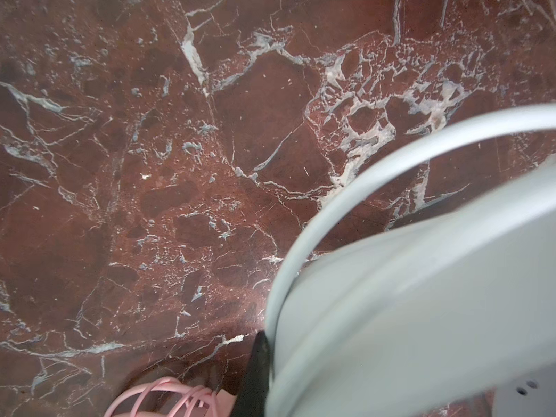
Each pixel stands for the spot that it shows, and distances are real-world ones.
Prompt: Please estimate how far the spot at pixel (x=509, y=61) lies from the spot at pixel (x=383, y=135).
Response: 126 mm.

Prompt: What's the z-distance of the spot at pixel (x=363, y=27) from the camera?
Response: 201 mm.

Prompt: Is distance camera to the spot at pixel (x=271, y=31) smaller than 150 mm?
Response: No.

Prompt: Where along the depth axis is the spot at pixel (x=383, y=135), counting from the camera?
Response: 214 mm.

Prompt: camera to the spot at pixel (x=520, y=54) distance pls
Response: 211 mm.

